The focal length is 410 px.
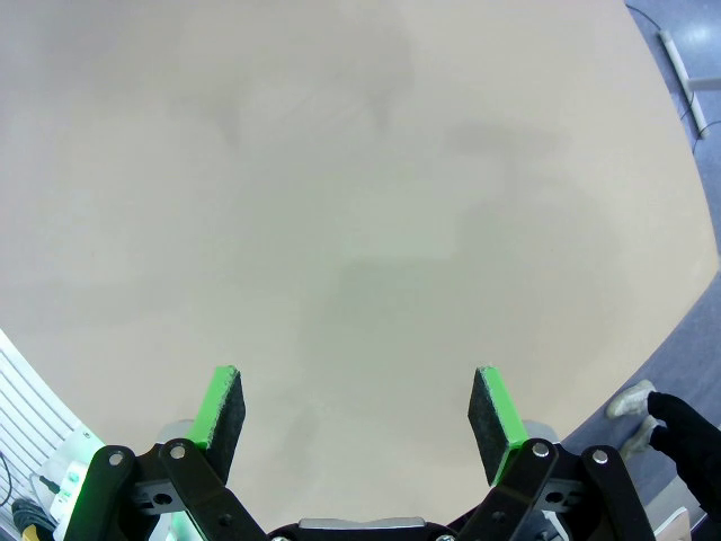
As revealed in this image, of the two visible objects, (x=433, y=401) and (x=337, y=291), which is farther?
(x=433, y=401)

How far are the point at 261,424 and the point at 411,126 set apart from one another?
24.2 centimetres

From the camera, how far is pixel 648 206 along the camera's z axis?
306 millimetres

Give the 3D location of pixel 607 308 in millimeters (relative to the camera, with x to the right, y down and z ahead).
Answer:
(224, 26, 325)

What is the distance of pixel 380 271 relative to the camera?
0.913 ft

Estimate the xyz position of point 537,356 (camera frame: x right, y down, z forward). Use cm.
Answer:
(15.0, 6.6, 32.2)

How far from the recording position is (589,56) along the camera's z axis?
261mm

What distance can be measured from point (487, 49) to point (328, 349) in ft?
0.804

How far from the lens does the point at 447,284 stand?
29.0 cm

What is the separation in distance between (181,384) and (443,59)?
297 millimetres

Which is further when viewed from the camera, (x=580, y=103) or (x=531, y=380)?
(x=531, y=380)

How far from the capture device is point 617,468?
7.8cm

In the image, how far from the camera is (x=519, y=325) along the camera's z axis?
0.310m

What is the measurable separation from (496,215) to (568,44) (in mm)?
157

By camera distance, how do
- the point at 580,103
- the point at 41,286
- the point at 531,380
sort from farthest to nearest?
the point at 531,380 → the point at 580,103 → the point at 41,286

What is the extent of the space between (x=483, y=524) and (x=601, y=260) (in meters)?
0.311

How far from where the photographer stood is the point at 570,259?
0.303 metres

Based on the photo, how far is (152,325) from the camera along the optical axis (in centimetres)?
26.0

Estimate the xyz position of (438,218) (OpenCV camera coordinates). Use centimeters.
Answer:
(5.3, -4.2, 27.6)

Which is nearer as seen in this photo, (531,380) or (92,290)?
(92,290)

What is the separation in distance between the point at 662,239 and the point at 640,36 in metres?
0.196

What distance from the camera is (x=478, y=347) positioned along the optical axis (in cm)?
30.8

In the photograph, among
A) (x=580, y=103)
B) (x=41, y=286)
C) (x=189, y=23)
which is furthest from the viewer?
(x=580, y=103)
